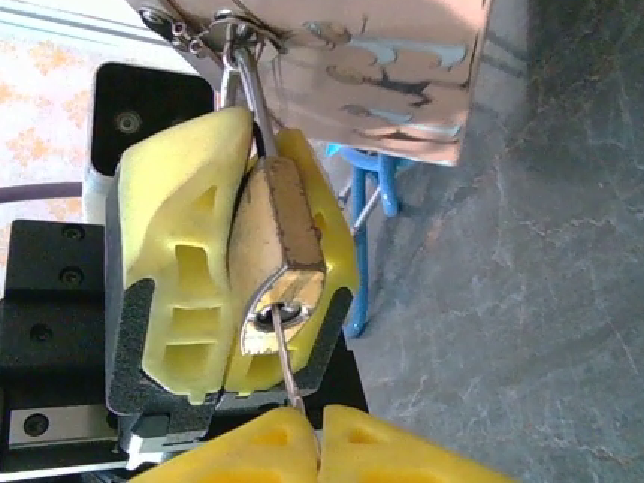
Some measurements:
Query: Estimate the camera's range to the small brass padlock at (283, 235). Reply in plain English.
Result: The small brass padlock at (283, 235) appears at a camera distance of 10.1 centimeters.
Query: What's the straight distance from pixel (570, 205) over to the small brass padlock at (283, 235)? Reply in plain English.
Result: The distance separating pixel (570, 205) and the small brass padlock at (283, 235) is roughly 13.4 centimeters.
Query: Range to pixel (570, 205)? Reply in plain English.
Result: The camera sees pixel (570, 205) at a depth of 19.8 centimeters.
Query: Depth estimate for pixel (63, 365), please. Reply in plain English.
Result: Seen from the camera, pixel (63, 365) lies at a depth of 15.7 centimeters.
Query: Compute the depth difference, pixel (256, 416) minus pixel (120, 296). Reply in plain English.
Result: Relative to pixel (120, 296), pixel (256, 416) is further back by 3.9 centimeters.
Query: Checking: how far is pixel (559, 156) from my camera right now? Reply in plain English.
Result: In camera coordinates, pixel (559, 156) has a depth of 20.7 centimeters.
